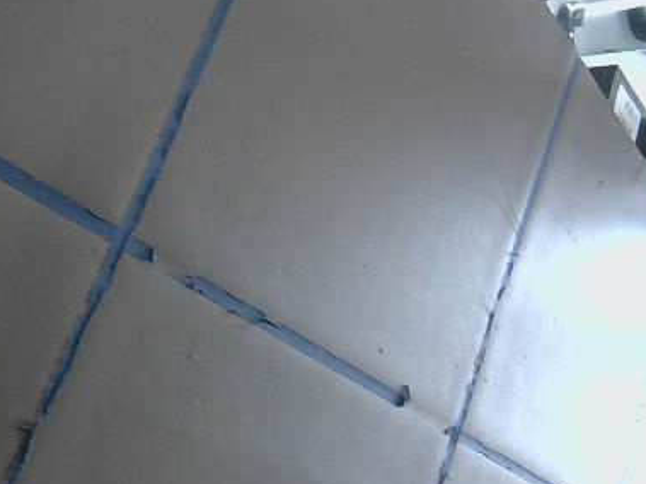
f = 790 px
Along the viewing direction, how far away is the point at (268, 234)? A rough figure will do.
It's roughly 51 cm from the lens.
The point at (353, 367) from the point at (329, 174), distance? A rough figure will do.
It comes to 14 cm.
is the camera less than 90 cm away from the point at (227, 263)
yes
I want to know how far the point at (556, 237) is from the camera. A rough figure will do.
81 cm or so.
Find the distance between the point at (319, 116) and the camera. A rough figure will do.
The depth is 54 cm.
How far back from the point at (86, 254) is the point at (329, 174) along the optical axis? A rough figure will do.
Approximately 14 cm.
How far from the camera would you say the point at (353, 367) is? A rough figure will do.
Maybe 59 cm.
